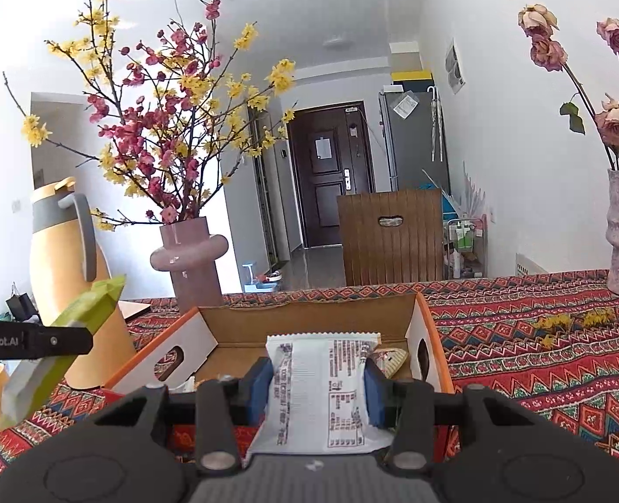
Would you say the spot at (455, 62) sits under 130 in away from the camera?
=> Yes.
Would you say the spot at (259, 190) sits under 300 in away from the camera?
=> Yes.
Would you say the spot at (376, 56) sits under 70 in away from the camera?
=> No.
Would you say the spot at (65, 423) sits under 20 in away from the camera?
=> Yes.
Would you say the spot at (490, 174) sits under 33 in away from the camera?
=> No.
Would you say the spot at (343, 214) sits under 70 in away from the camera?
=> Yes.
